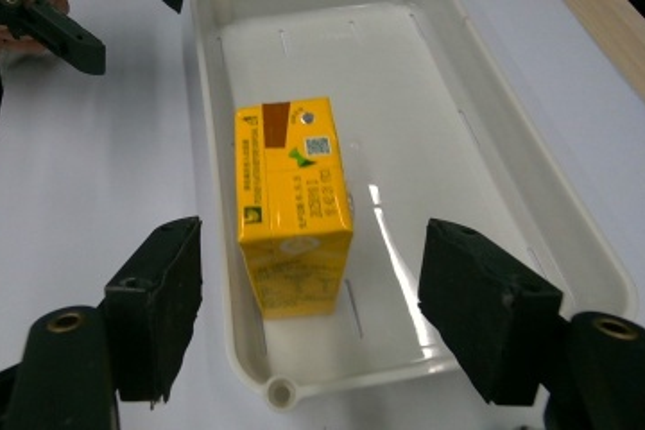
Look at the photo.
**Question:** Is the width of the box located at [294, 196] above 20 mm? True or false?
**Answer:** true

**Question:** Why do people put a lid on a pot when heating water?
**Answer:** A lid keeps heat and steam in, so the water boils sooner.

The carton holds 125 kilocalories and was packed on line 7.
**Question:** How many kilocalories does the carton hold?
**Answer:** 125 kilocalories

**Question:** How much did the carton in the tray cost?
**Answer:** I can't tell its price from the photo.

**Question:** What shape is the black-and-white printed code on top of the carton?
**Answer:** Square

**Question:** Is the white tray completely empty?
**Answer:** No, there is a yellow carton in it.

